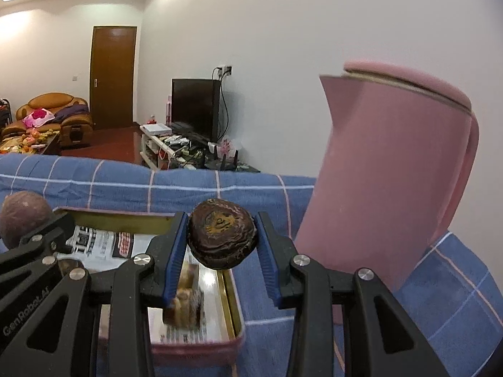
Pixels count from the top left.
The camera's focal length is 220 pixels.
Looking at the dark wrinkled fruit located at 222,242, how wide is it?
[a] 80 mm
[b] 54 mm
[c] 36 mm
c

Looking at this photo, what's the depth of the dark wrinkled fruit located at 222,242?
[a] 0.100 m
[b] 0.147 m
a

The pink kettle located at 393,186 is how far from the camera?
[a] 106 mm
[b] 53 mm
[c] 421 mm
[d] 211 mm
a

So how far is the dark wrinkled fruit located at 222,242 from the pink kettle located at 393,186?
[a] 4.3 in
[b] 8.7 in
a

